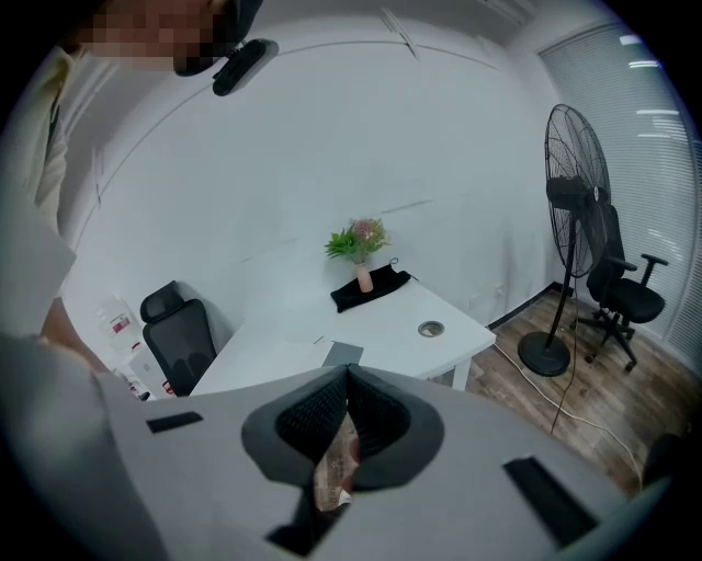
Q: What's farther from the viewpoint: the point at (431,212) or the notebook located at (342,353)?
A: the point at (431,212)
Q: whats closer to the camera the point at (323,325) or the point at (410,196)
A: the point at (323,325)
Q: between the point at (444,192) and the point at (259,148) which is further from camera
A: the point at (444,192)
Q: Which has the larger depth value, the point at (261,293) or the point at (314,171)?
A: the point at (261,293)
